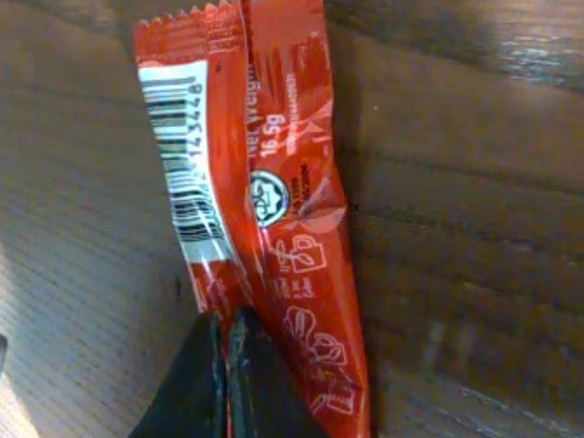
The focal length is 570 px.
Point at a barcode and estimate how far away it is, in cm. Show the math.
Location: (174, 84)
Opposite edges: (172, 66), (199, 260)
Span in pixels = √((199 - 172)² + (260 - 66)²) = 196 px
Physical span ≈ 3.2 cm
Distance from the camera = focal length · physical span / span in pixels = 570 · 3.2 / 196 = 9.3 cm
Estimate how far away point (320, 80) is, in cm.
7.9
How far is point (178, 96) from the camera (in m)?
0.089
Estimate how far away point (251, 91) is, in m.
0.083
